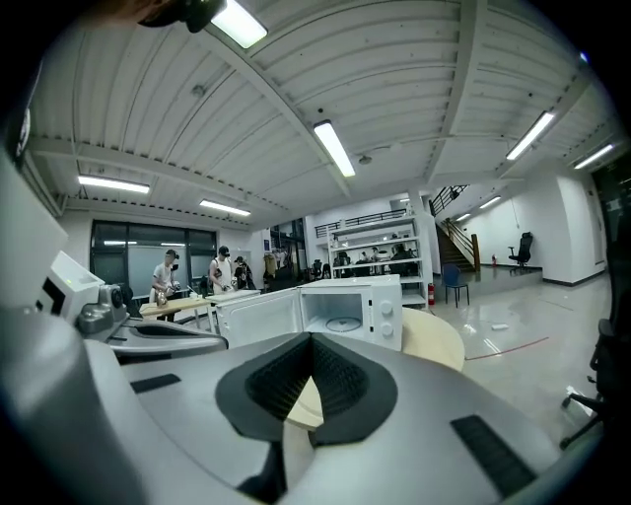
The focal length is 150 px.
Q: Guess how far the microwave @ [355, 307] is from the lens.
A: 0.80 m or so.
Q: What's the depth of the surface at [331, 285] in this frame?
A: The surface at [331, 285] sits about 0.62 m away.
Q: From this vantage point, how far off is the surface at [290, 283]?
A: 2.34 m.
Q: Guess how far the surface at [245, 151] is from the lens.
A: Around 1.84 m.
Q: Looking at this photo, would you say the surface at [264, 179] is nearer to the camera than the surface at [298, 213]? Return a boolean.
A: True
